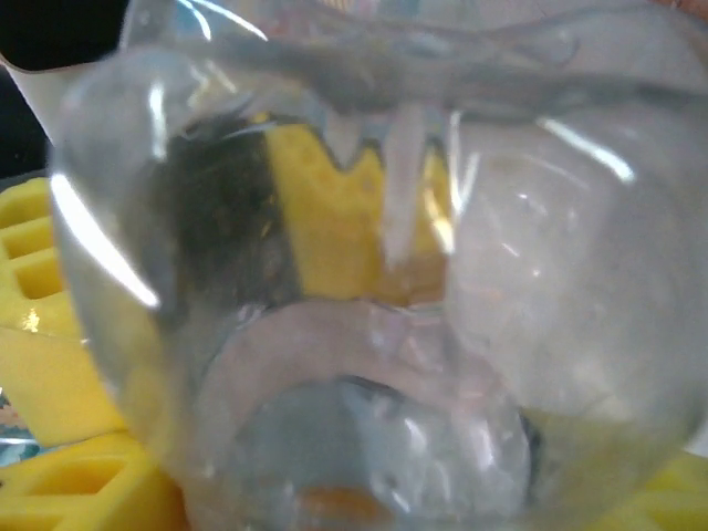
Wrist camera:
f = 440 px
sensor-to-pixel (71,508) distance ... 58 mm
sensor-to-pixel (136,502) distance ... 62 mm
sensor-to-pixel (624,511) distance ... 56 mm
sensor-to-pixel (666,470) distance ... 66 mm
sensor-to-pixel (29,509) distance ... 58 mm
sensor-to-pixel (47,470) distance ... 66 mm
